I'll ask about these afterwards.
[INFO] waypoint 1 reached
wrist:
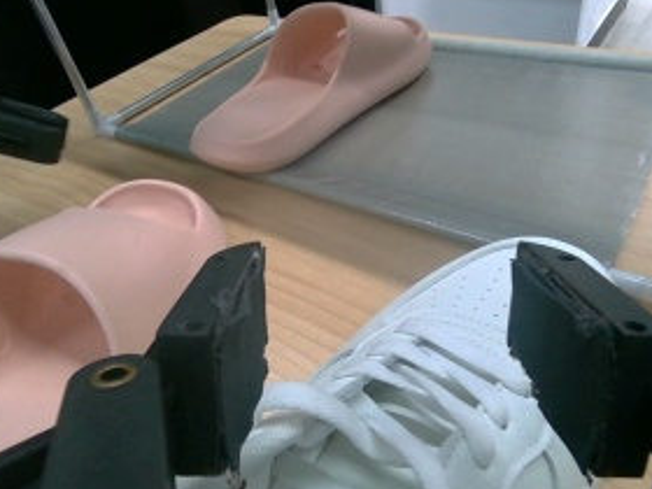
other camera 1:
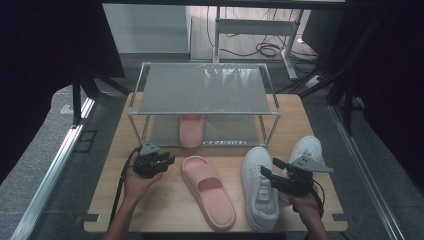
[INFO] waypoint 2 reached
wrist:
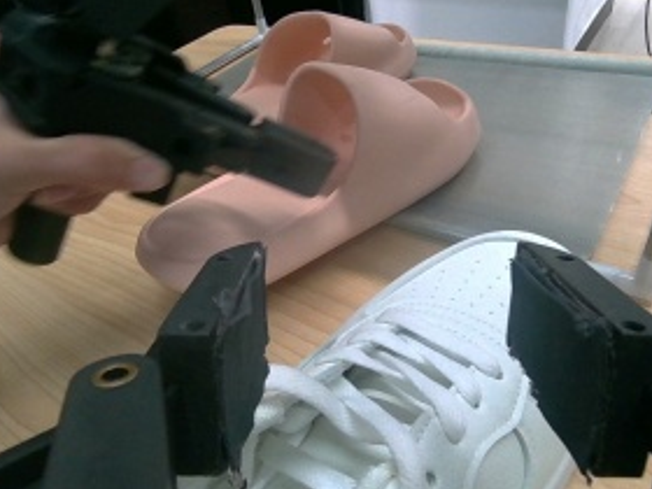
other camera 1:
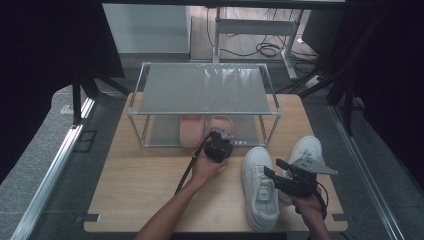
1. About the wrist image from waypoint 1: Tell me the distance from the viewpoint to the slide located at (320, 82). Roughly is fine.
423 mm
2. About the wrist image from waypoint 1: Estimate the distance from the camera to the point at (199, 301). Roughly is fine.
83 mm
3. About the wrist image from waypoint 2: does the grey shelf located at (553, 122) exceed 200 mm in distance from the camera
yes
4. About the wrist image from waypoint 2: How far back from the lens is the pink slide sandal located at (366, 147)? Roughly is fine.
287 mm
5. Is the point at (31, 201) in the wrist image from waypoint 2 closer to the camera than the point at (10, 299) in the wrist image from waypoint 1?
yes
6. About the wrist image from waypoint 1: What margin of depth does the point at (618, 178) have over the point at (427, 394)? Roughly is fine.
170 mm
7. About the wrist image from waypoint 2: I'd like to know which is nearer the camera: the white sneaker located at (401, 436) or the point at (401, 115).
the white sneaker located at (401, 436)
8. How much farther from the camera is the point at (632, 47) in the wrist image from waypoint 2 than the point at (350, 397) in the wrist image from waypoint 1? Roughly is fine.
1647 mm
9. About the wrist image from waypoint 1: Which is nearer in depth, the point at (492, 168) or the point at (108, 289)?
the point at (108, 289)
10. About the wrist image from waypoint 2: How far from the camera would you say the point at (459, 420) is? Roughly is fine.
131 mm
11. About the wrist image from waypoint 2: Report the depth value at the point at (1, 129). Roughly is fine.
187 mm
